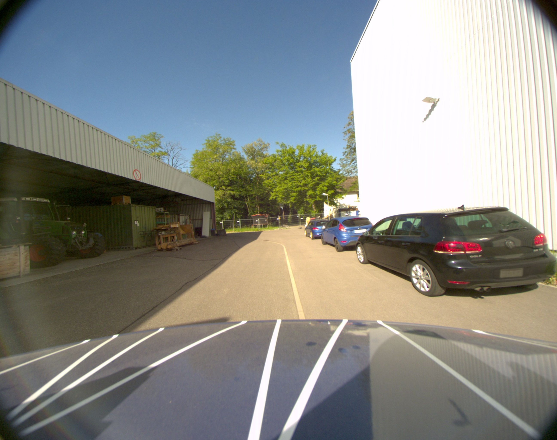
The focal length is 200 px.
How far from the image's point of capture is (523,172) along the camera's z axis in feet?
18.1

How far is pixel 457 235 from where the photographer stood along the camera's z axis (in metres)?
2.96

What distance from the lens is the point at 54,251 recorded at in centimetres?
763

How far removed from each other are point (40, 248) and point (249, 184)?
140 feet

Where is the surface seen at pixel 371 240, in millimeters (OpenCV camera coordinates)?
(2496, 515, 5347)

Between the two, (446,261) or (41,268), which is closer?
(446,261)

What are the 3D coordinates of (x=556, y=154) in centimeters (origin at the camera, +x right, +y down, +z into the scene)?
(688, -169, 487)

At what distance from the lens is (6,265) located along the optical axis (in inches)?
227

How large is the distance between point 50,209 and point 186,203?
45.0 ft

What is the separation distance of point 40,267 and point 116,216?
519 centimetres

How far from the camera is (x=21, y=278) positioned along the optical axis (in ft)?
20.0

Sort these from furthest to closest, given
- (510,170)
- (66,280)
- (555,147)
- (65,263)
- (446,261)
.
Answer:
(65,263), (66,280), (510,170), (555,147), (446,261)

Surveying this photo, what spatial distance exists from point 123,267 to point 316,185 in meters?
30.9

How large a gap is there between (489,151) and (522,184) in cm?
146

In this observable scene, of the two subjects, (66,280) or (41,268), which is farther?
(41,268)

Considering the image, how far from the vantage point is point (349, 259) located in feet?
23.8

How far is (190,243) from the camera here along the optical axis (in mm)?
13408

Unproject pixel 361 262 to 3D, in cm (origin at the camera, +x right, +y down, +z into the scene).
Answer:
(247, 121, 591)

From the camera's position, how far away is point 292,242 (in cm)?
1370

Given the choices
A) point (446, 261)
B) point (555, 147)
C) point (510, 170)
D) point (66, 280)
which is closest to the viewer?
point (446, 261)

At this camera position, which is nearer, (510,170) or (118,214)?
(510,170)

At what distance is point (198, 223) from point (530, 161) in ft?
79.1

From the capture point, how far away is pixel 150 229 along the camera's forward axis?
551 inches
